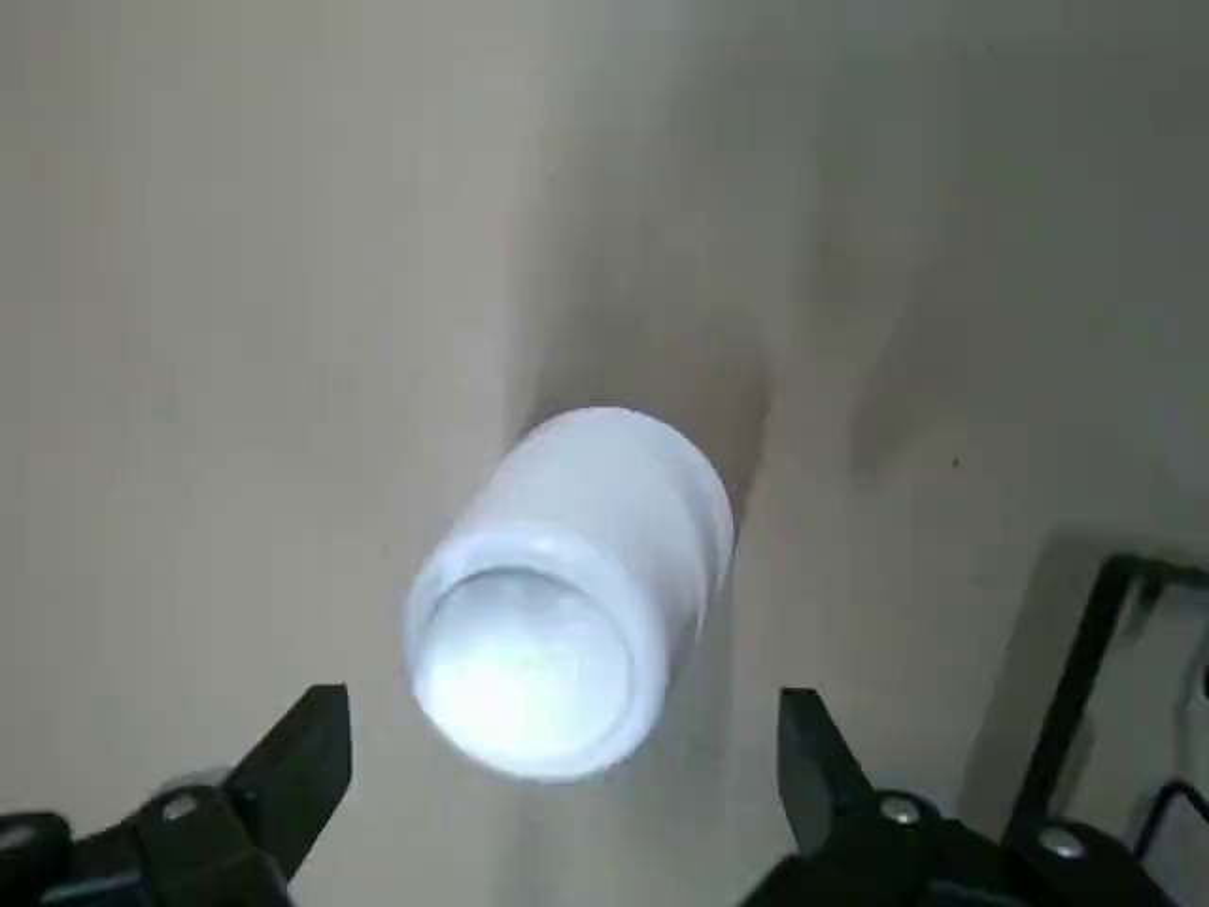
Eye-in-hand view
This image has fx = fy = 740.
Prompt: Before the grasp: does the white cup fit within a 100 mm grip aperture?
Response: yes

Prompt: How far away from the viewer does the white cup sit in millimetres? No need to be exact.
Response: ~135 mm

